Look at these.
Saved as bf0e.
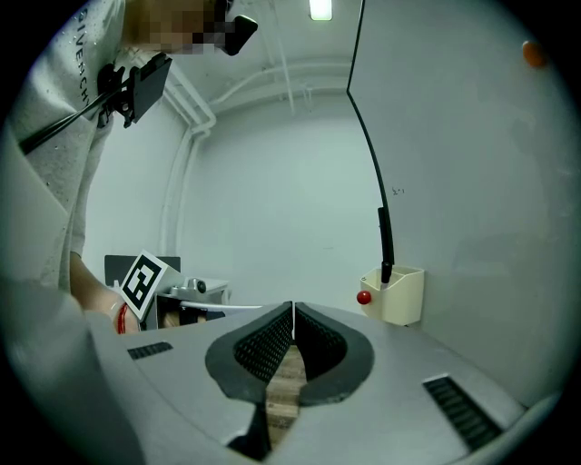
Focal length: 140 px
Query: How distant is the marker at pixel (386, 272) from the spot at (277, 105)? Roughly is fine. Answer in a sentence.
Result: In the real scene, the spot at (277, 105) and the marker at pixel (386, 272) are separated by 3.0m, point to point.
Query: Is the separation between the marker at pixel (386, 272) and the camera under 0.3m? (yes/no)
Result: Yes
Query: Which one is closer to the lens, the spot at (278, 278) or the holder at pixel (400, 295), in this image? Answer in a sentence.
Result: Of the two, the spot at (278, 278) and the holder at pixel (400, 295), the one nearest the camera is the holder at pixel (400, 295).
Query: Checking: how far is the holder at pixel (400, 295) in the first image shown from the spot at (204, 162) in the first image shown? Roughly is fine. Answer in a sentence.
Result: The Euclidean distance from the holder at pixel (400, 295) in the first image shown to the spot at (204, 162) in the first image shown measures 2.8m.
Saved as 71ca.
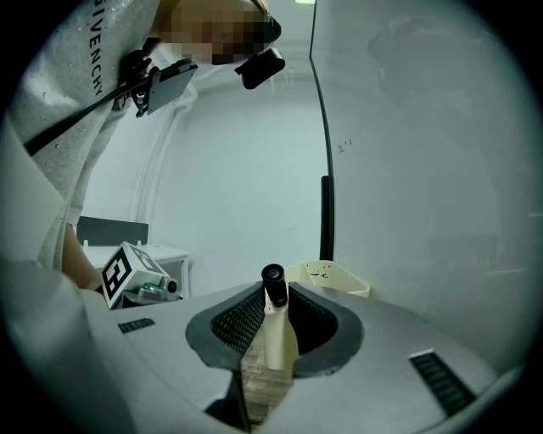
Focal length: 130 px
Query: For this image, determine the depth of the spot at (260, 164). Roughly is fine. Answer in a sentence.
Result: Along the camera's viewing axis, the spot at (260, 164) is 1.5m out.
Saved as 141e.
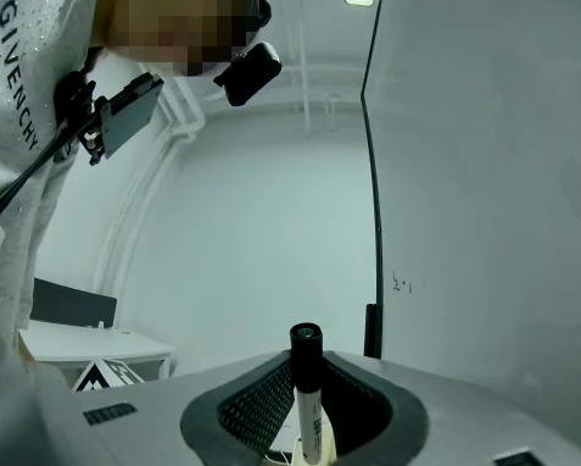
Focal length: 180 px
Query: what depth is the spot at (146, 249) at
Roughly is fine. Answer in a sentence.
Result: In camera coordinates, the spot at (146, 249) has a depth of 1.8m.
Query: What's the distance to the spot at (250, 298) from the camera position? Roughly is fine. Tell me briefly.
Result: The spot at (250, 298) lies at roughly 1.4m from the camera.
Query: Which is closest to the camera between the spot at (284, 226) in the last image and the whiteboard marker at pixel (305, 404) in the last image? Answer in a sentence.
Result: Of the spot at (284, 226) in the last image and the whiteboard marker at pixel (305, 404) in the last image, the one in front from the camera's view is the whiteboard marker at pixel (305, 404) in the last image.
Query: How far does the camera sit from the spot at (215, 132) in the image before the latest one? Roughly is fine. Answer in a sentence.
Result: The spot at (215, 132) in the image before the latest one has a depth from the camera of 1.7m.
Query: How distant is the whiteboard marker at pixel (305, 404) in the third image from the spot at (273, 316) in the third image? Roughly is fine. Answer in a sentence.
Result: The spot at (273, 316) in the third image and the whiteboard marker at pixel (305, 404) in the third image sit about 1.4m from each other.
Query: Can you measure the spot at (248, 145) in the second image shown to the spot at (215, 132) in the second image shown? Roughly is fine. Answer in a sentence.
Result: The vector from the spot at (248, 145) in the second image shown to the spot at (215, 132) in the second image shown has a length of 0.7m.
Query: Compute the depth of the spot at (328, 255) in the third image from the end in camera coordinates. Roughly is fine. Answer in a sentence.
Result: The estimated depth of the spot at (328, 255) in the third image from the end from the camera is 1.5m.
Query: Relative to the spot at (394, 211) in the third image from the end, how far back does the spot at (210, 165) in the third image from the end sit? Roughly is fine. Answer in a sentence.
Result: The range offset of the spot at (210, 165) in the third image from the end beyond the spot at (394, 211) in the third image from the end is 1.6m.
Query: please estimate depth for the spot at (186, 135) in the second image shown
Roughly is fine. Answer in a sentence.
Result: The spot at (186, 135) in the second image shown has a depth from the camera of 1.8m.
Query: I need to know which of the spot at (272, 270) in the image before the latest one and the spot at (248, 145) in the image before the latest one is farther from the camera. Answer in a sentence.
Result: Ranking the spot at (272, 270) in the image before the latest one and the spot at (248, 145) in the image before the latest one by depth, the farther comes out as the spot at (248, 145) in the image before the latest one.
